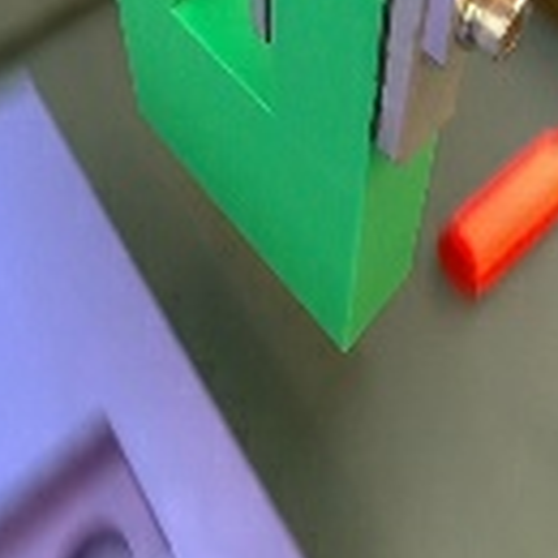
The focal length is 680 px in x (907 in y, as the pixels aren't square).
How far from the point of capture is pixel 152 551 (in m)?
0.18

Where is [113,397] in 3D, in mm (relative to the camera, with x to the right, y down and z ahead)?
(-43, 23, 181)

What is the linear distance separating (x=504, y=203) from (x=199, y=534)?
0.483ft

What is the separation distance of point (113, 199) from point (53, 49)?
0.255 feet

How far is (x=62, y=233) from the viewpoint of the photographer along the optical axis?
0.20 m

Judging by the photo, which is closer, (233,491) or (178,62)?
(233,491)

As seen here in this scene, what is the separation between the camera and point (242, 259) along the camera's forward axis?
0.863 ft

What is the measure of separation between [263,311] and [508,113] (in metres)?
0.13

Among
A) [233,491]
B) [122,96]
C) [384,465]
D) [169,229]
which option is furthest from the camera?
[122,96]

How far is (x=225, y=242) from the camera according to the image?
26.6 centimetres

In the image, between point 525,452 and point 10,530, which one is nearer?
point 10,530

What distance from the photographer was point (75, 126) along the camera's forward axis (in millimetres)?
293

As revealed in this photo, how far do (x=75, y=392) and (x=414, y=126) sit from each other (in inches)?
4.07

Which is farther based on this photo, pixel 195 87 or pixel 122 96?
pixel 122 96

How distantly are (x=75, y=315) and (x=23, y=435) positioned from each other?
0.03 m

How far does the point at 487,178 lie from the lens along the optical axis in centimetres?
27.8

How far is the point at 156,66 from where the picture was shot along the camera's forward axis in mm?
209

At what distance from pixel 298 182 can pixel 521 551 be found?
0.12m

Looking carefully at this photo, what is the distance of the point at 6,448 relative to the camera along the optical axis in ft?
0.57

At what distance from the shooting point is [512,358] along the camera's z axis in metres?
0.24

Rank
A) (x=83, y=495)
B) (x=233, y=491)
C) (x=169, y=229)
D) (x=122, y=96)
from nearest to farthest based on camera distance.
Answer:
(x=233, y=491) < (x=83, y=495) < (x=169, y=229) < (x=122, y=96)

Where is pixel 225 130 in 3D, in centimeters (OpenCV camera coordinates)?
(-1.5, -3.2, 19.4)

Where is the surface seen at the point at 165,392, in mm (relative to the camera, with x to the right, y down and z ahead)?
(-30, 22, 181)
